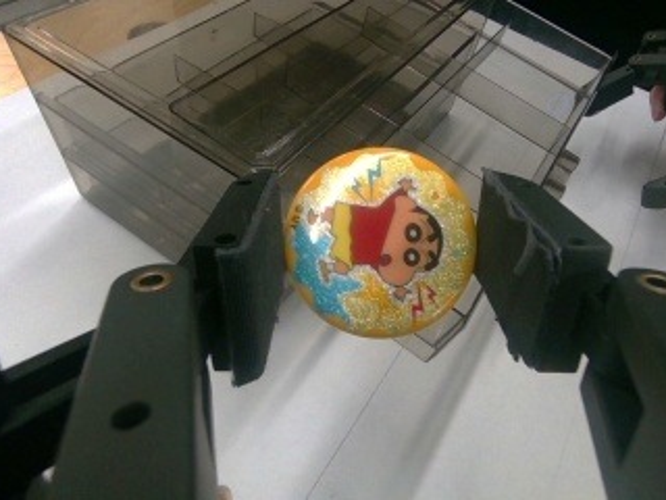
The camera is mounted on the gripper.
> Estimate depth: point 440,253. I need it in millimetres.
90 mm
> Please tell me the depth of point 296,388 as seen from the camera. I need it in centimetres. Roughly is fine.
22 cm
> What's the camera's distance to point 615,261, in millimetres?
294 mm
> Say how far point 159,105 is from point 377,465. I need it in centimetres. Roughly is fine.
17 cm
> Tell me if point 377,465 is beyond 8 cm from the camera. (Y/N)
Y
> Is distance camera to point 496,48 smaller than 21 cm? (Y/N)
N
